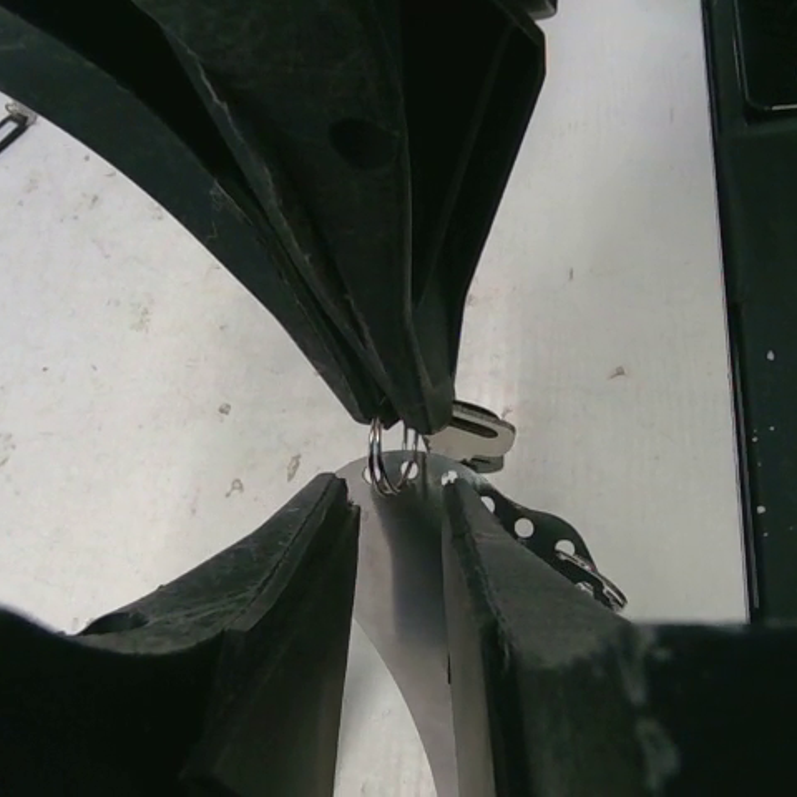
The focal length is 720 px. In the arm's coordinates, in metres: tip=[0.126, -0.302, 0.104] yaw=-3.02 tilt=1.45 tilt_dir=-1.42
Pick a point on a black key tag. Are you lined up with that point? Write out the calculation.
Black key tag: pixel (9, 132)
Spot straight below the gripper: (397, 496)
Gap right in the image ≈ -0.289 m
Gap up in the image ≈ 0.318 m
Image right, in the arm's axes = (cos(yaw), sin(yaw)) = (cos(-3.02), sin(-3.02)) = (-0.993, -0.121)
Image up, in the arm's axes = (-sin(yaw), cos(yaw)) = (0.121, -0.993)
Move = gap right × image right + gap up × image up = -0.289 × (-0.993, -0.121) + 0.318 × (0.121, -0.993) = (0.325, -0.281) m
Target = tip + move = (0.126, -0.302) + (0.325, -0.281) = (0.451, -0.583) m
Distance to move = √(0.325² + (-0.281)²) = 0.430 m
Lined up (within 0.02 m)? 0.430 ≥ 0.02, so no
